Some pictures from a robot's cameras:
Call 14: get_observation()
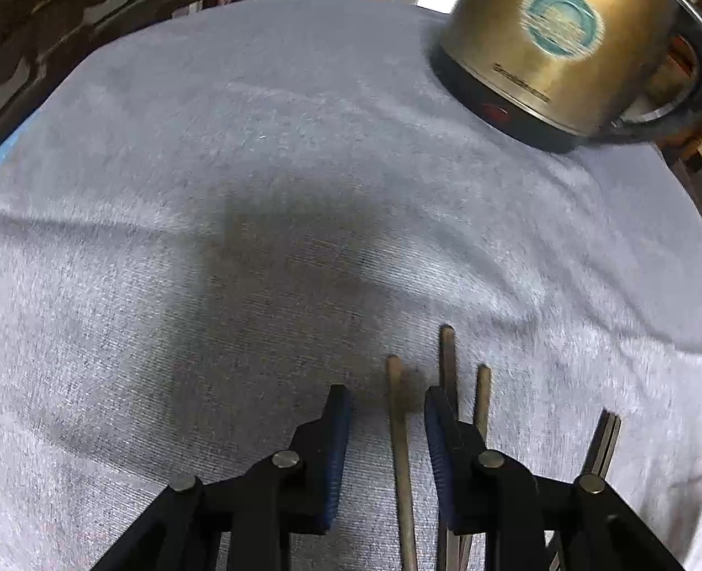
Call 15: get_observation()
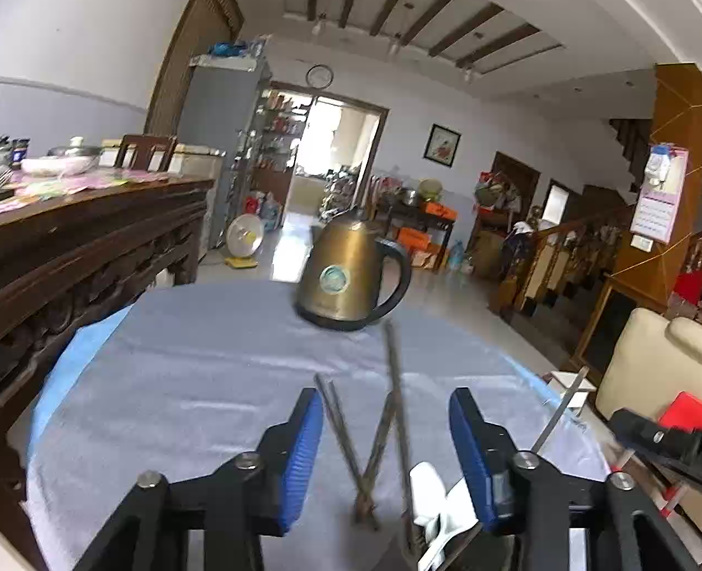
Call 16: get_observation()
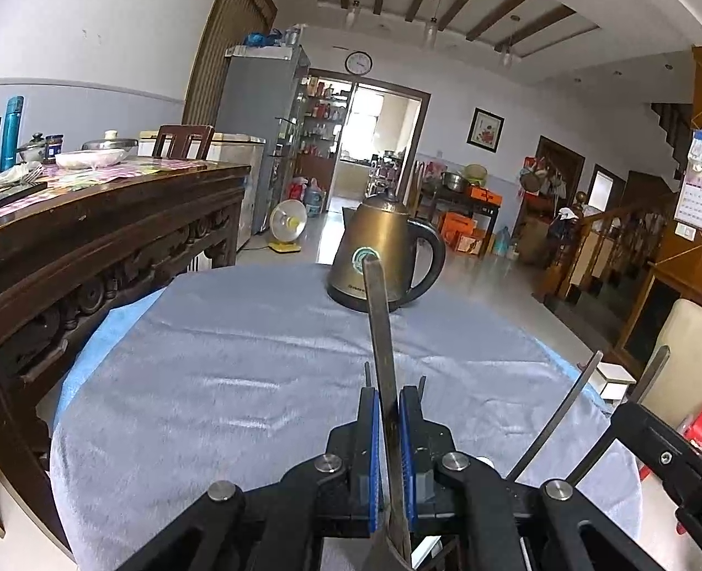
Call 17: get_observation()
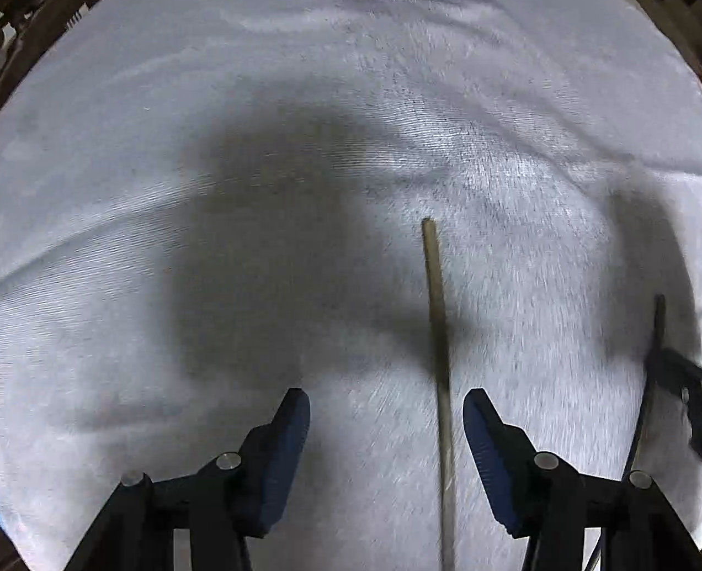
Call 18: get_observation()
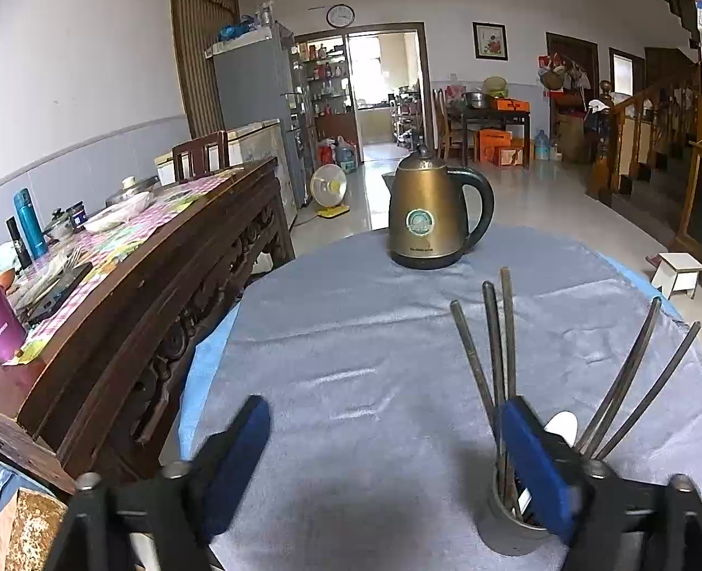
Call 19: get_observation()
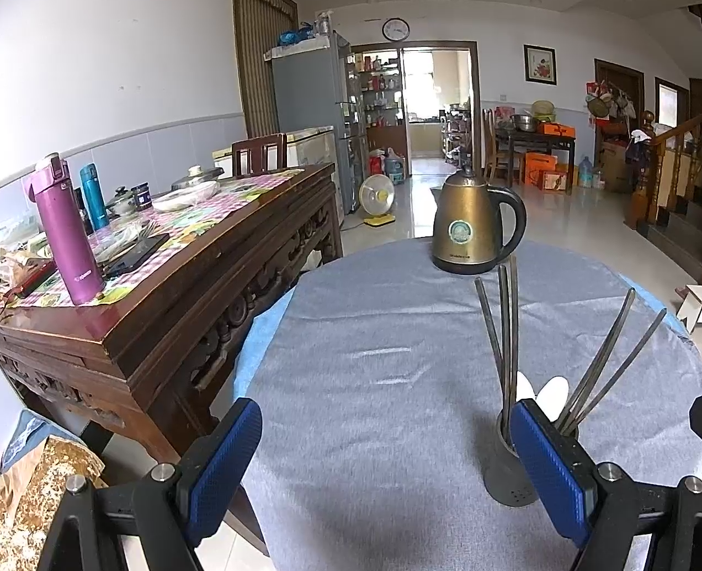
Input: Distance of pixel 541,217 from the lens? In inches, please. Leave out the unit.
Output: 107.2
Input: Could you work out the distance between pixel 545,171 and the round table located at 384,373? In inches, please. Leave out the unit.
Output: 164.7
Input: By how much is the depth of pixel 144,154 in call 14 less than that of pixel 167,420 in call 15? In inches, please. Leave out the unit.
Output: 6.1
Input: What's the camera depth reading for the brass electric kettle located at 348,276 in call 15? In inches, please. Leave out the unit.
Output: 24.5
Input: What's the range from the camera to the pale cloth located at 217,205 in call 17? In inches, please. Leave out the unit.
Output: 6.3
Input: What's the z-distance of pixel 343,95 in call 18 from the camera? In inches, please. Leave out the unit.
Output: 162.5
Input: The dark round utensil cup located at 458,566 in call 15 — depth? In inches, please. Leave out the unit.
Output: 6.6
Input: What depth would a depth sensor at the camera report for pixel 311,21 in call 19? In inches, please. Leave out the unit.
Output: 116.3
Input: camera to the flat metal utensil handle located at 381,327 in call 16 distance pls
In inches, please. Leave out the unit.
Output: 4.8
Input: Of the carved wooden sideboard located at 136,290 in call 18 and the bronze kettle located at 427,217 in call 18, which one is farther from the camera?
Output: bronze kettle
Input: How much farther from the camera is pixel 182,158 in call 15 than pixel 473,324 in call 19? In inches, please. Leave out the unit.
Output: 37.5
